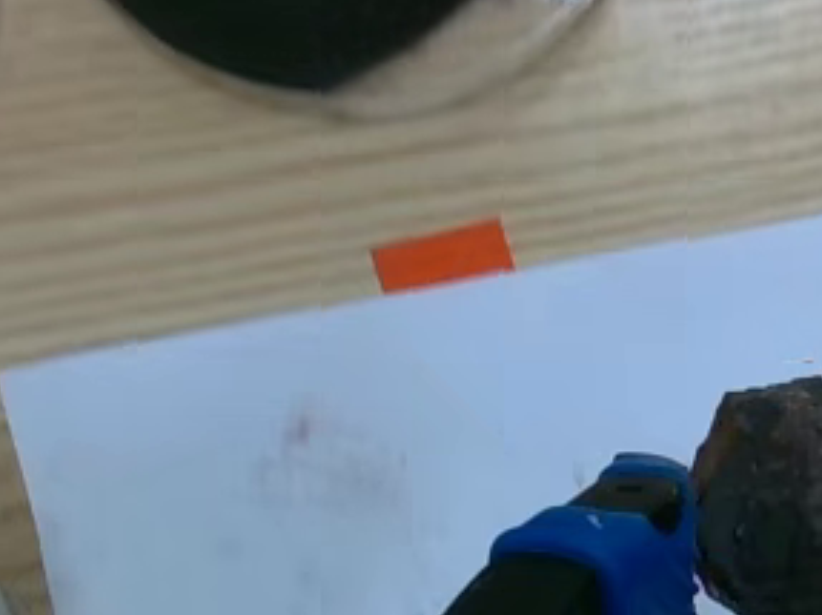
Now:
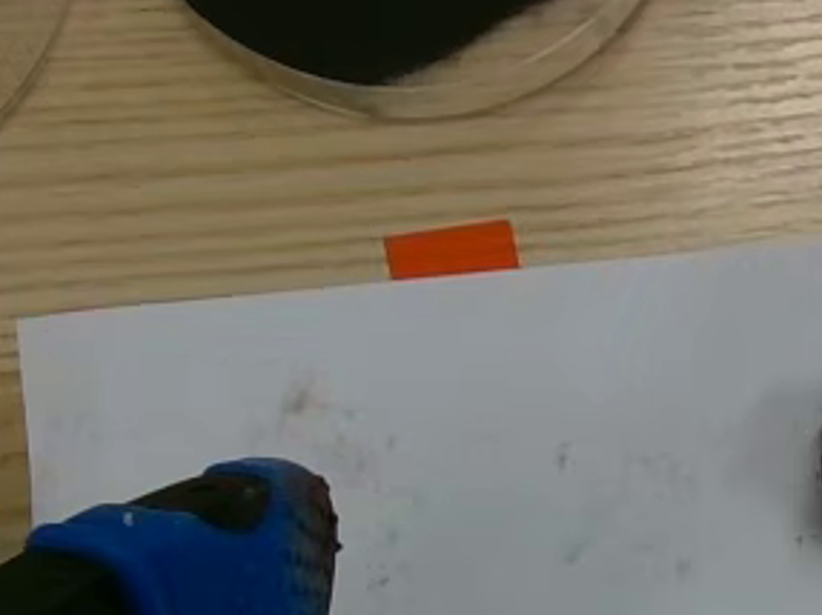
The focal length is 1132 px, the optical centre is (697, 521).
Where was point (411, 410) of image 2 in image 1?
[419, 426]
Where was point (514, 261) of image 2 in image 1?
[508, 262]
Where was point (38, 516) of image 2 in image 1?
[54, 568]
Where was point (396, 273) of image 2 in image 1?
[388, 285]
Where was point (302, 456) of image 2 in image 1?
[314, 483]
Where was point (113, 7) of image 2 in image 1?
[45, 17]
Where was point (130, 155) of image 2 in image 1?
[90, 182]
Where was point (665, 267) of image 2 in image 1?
[664, 255]
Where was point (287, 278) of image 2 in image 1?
[275, 300]
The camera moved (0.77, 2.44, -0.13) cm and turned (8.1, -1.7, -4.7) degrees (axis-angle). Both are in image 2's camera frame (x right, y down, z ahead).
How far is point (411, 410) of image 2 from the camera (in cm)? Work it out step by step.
Match in image 1: (419, 426)
Lens distortion: small
With the camera's turn undone = (419, 426) rotated by (-8.1, 1.7, 4.7) degrees = (457, 565)
Disparity in y = 565 - 410 = 155 px
Pixels from centre = 565 - 521 = 44 px
Depth = (focal length * move down - pixels from centre * move ahead) / disparity = (1132 * 2.44 - 44 * (-0.13)) / 155 = (2762.08 - (-5.72)) / 155 = 2767.8 / 155 = 17.9 cm
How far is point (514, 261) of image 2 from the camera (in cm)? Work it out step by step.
Match in image 1: (508, 262)
Lens distortion: small
With the camera's turn undone = (508, 262) rotated by (-8.1, 1.7, 4.7) degrees = (561, 414)
Disparity in y = 414 - 261 = 153 px
Pixels from centre = 414 - 521 = -107 px
Depth = (focal length * move down - pixels from centre * move ahead) / disparity = (1132 * 2.44 - (-107) * (-0.13)) / 153 = (2762.08 - 13.91) / 153 = 2748.17 / 153 = 18.0 cm
